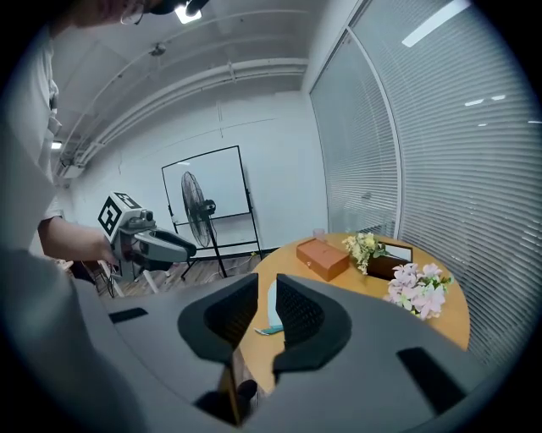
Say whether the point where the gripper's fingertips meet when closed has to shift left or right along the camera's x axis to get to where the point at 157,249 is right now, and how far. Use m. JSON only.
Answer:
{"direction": "left", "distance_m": 0.180}

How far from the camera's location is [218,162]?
1629mm

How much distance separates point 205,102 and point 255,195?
6.302 feet

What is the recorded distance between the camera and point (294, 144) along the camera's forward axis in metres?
1.821

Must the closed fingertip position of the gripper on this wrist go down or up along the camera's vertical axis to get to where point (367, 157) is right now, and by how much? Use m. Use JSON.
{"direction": "up", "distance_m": 0.526}

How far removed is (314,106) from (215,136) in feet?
5.225

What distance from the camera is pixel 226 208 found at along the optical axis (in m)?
1.789

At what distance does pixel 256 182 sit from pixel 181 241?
1.819m

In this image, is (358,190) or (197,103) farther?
(197,103)

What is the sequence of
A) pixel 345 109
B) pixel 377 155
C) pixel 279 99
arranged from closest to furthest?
pixel 377 155, pixel 345 109, pixel 279 99

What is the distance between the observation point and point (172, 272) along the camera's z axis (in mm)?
1986

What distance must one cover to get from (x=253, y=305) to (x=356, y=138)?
4.561ft

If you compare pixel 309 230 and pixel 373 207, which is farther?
pixel 309 230

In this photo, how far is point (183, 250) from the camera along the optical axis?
196mm

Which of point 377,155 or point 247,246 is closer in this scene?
point 377,155

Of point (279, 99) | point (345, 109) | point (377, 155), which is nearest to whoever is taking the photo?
point (377, 155)

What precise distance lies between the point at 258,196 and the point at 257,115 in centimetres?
132.8

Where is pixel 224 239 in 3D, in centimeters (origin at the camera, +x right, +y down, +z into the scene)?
(-75.4, 43.0, 207.6)

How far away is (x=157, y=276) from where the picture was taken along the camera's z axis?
183.9cm

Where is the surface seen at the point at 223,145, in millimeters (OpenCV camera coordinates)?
(-746, -1118, 1851)

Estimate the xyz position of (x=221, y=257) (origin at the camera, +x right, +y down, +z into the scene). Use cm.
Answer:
(-91.0, 81.9, 227.5)

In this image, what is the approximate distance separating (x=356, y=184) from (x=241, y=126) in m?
1.844

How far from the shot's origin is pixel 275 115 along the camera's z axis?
5.703 feet

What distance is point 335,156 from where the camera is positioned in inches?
52.74

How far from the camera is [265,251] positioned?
7.233 ft

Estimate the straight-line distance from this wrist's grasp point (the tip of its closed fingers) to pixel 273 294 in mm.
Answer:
472

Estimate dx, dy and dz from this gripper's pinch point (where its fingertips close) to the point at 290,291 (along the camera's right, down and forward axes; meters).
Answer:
(0.021, 0.001, -0.025)
